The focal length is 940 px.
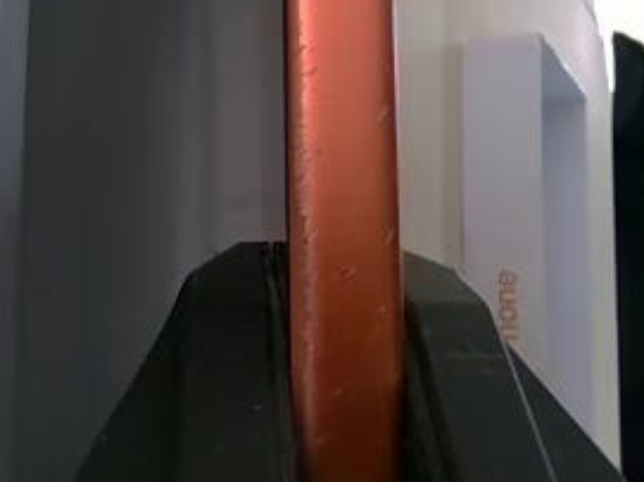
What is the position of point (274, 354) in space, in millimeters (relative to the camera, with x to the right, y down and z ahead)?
(-4, 8, 71)

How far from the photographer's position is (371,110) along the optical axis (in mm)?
72

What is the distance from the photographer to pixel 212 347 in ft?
0.230

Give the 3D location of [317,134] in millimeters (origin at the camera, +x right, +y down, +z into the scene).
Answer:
(0, -8, 71)

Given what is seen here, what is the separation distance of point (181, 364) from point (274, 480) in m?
0.014

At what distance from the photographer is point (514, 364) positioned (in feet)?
0.240

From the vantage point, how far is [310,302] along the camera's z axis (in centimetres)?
6.9

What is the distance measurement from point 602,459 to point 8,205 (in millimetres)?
49

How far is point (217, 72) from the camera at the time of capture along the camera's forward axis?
12.3 cm

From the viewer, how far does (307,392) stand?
0.222ft

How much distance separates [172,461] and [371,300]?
0.061 ft

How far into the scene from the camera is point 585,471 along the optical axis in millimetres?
65

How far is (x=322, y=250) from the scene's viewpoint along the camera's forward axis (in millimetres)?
70

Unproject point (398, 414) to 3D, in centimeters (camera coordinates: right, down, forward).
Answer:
(0.5, 1.2, 6.8)

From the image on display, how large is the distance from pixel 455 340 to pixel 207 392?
0.064ft

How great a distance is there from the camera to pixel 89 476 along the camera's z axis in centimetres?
6.1
